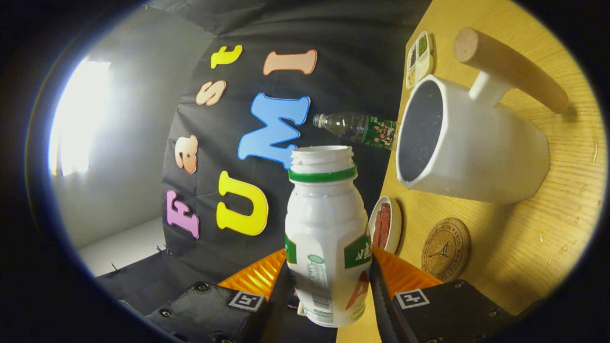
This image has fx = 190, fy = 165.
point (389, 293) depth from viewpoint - 69 mm
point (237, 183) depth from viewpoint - 813 mm
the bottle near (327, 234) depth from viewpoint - 92 mm
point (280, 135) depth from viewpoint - 765 mm
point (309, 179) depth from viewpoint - 95 mm
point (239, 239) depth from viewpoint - 834 mm
